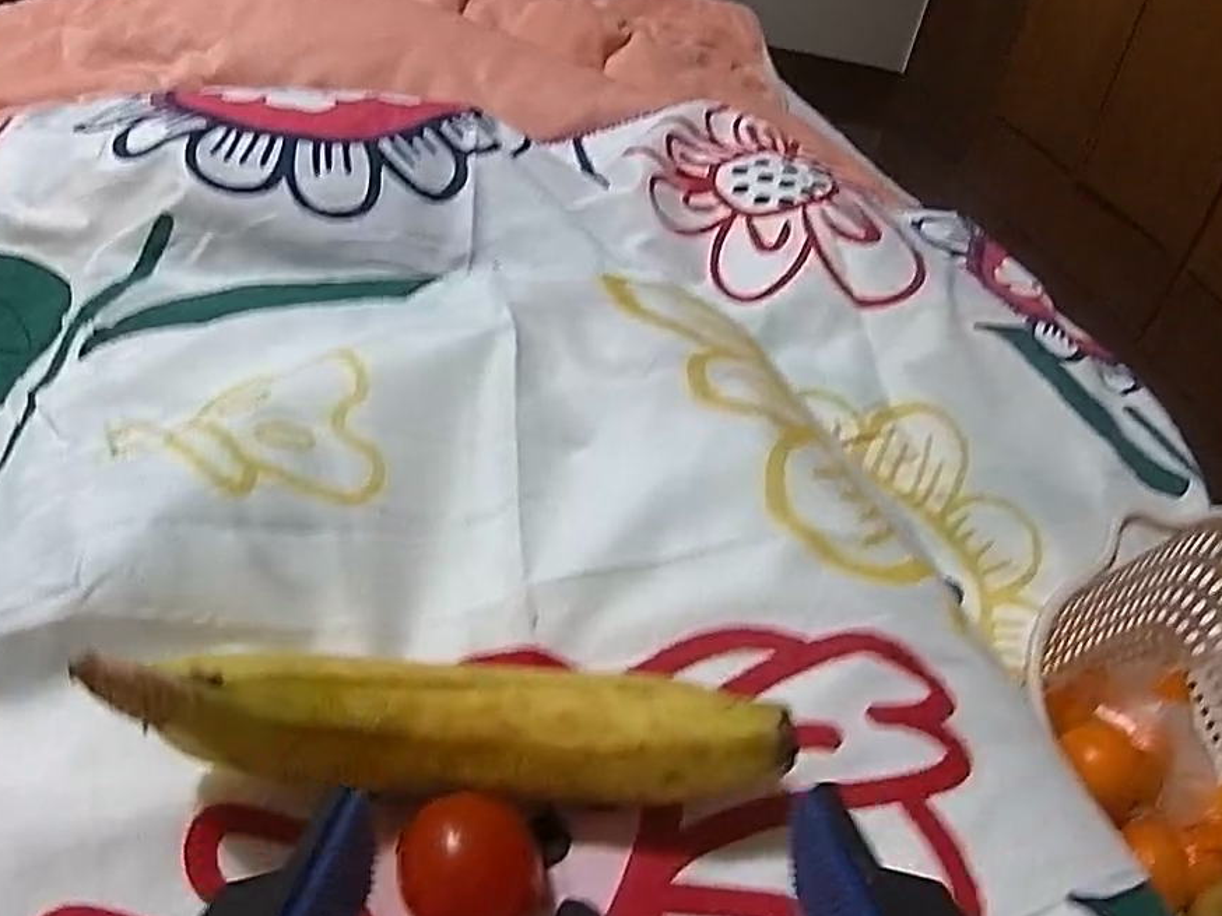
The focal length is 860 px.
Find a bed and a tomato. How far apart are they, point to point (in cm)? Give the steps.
Bed: at (443, 451), depth ≈ 22.1 cm
Tomato: at (470, 867), depth ≈ 15.0 cm
Gap across the image ≈ 8.8 cm
Depth gap = 22.1 - 15.0 = 7.1 cm
Distance = sqrt(gap across the image^2 + depth gap^2) = sqrt(8.8^2 + 7.1^2) = 11.3 cm
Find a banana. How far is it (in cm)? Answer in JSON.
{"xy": [443, 723], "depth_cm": 16.1}
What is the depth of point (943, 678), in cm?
19.5
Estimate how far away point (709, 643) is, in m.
0.197
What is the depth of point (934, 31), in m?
2.657
